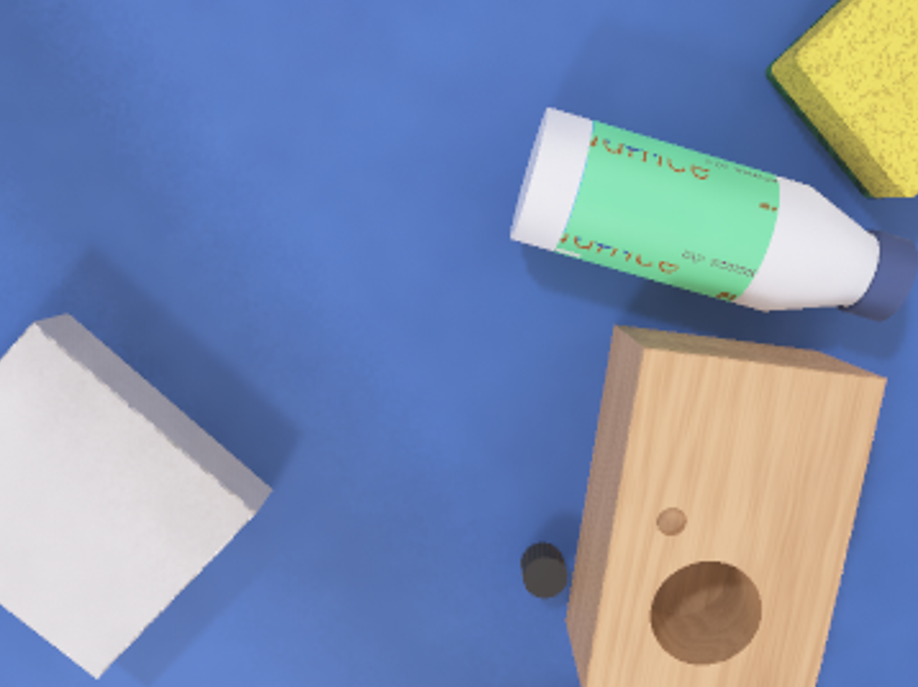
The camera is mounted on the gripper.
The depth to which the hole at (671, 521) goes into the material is 4 mm.
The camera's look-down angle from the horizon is 81 deg.
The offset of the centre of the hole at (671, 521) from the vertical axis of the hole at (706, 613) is 36 mm.
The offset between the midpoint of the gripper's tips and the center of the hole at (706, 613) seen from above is 98 mm.
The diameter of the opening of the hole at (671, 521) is 10 mm.
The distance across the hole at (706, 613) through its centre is 38 mm.
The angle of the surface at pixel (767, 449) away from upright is 90 deg.
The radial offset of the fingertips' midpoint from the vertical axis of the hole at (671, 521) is 73 mm.
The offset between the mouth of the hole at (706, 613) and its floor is 36 mm.
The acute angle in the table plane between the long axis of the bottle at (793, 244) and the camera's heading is 79 deg.
